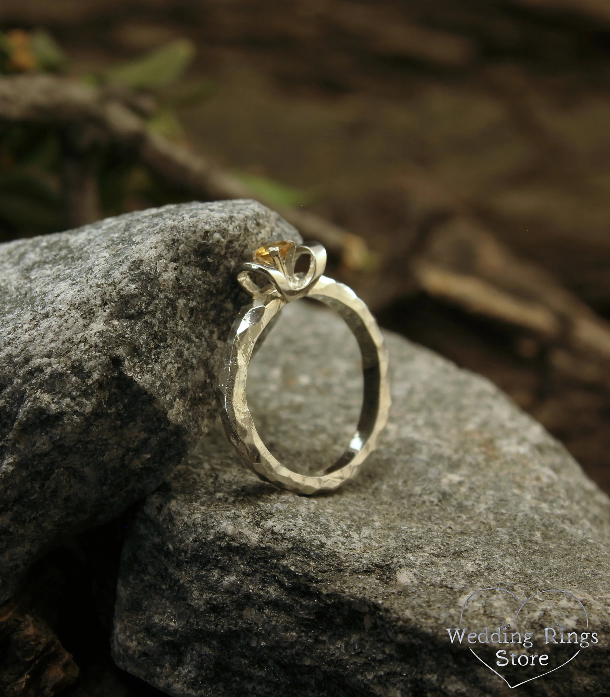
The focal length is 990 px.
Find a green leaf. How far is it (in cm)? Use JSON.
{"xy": [154, 67], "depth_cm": 17.2}
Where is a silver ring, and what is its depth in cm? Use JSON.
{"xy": [240, 348], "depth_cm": 9.1}
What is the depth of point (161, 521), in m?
0.090
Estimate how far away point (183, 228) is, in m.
0.090
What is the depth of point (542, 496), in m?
0.101
